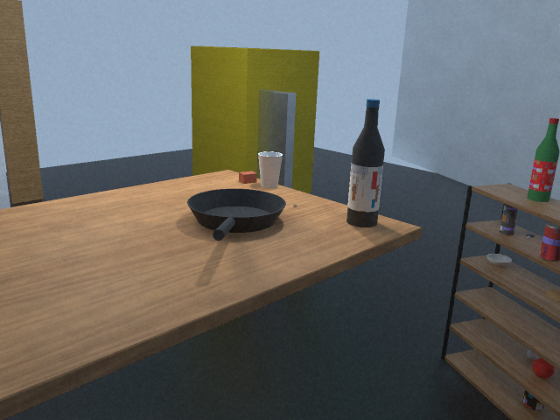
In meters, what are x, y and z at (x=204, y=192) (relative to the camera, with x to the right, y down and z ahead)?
(-0.195, -0.044, 1.298)

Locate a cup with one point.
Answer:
[269, 168]

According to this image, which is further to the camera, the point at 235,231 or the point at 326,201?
the point at 326,201

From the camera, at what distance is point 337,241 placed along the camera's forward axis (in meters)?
1.128

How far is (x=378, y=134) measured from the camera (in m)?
1.175

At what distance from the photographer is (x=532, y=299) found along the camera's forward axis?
1.800 metres

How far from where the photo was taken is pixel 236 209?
130.4cm

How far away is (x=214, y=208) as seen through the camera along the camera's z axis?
51.34 inches

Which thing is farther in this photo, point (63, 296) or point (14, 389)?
point (63, 296)

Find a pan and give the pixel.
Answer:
(235,207)

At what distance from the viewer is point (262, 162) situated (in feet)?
4.935

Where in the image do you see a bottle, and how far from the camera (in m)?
(367, 171), 1.178 m

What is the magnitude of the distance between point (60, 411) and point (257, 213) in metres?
1.210

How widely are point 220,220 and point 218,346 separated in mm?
1335

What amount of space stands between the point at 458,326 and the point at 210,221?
1.513m

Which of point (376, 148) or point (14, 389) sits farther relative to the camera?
point (376, 148)

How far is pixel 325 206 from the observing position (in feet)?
4.493

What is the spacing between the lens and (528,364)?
6.455 ft

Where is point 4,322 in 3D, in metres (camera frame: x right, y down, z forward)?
(-0.411, 0.168, 0.753)

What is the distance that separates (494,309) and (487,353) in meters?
0.178
